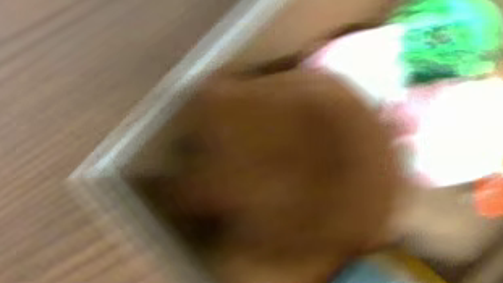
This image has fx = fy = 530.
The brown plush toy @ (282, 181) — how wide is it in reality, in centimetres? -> 8.9cm
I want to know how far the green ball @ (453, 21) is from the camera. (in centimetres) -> 25.7cm
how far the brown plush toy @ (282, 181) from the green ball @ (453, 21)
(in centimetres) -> 11.9cm
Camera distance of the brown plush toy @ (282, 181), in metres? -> 0.212m
